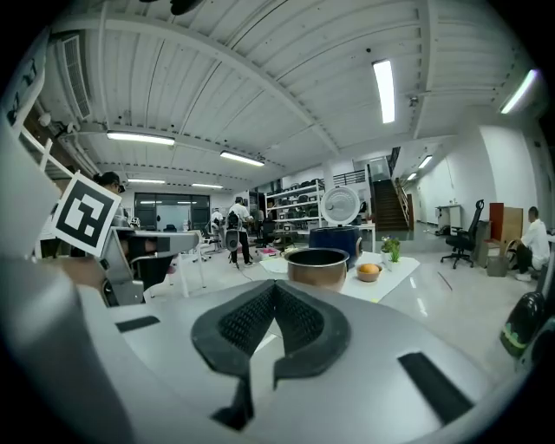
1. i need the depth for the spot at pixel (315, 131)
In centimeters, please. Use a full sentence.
The depth of the spot at pixel (315, 131) is 224.5 cm.
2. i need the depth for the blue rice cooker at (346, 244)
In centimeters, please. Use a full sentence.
The depth of the blue rice cooker at (346, 244) is 57.7 cm.
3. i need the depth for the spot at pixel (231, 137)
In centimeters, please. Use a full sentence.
The depth of the spot at pixel (231, 137) is 250.7 cm.
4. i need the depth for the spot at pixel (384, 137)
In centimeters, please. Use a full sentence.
The depth of the spot at pixel (384, 137) is 240.2 cm.
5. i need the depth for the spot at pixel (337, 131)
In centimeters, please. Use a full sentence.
The depth of the spot at pixel (337, 131) is 244.7 cm.
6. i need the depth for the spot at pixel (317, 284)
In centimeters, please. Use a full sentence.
The depth of the spot at pixel (317, 284) is 33.6 cm.
